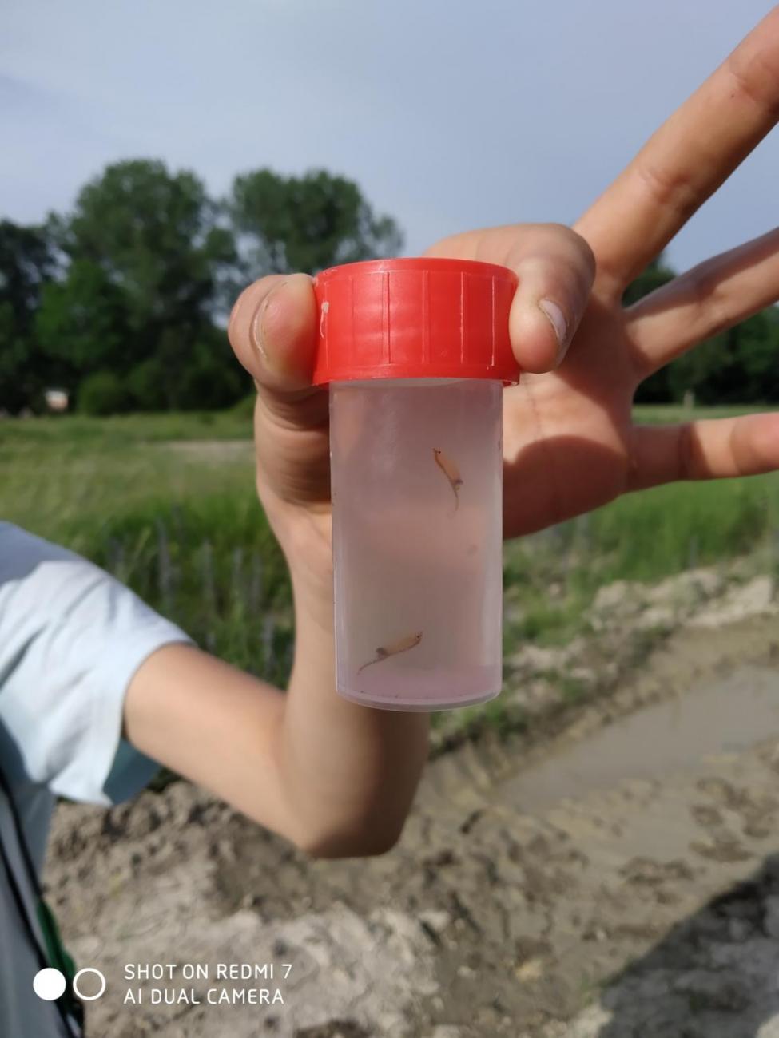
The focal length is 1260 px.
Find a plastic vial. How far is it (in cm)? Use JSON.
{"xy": [416, 477], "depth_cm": 21.2}
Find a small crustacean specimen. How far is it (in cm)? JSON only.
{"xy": [394, 649], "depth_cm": 21.5}
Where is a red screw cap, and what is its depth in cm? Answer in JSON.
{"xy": [414, 321], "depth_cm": 20.1}
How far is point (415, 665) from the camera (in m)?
0.214
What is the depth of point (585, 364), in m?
0.262
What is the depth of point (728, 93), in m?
0.234
